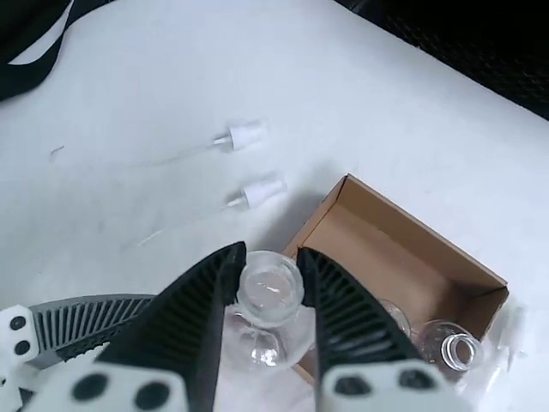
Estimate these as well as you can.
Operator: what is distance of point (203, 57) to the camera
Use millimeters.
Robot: around 448 mm
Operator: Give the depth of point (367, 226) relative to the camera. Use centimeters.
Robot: around 38.5 cm
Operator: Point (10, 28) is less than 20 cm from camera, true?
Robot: no
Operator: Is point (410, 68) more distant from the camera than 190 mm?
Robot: yes
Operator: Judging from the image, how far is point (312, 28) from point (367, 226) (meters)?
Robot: around 0.253 m
